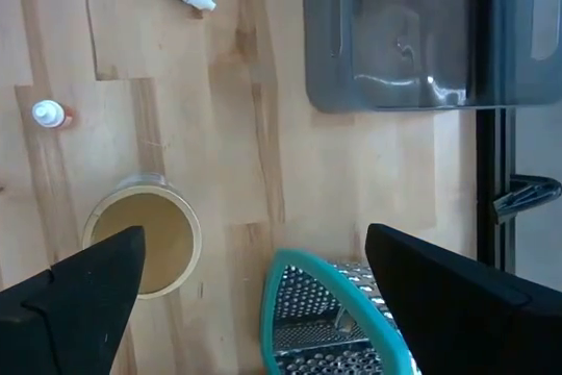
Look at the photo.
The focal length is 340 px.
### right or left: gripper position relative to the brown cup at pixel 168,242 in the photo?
Right

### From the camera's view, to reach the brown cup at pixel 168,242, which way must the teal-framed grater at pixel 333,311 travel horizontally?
Left

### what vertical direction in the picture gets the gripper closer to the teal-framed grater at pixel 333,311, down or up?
Down

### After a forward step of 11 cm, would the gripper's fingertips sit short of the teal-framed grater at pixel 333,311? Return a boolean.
True

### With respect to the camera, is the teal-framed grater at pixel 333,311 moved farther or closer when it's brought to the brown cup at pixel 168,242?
Closer

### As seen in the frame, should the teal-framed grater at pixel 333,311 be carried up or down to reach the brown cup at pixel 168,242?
Up

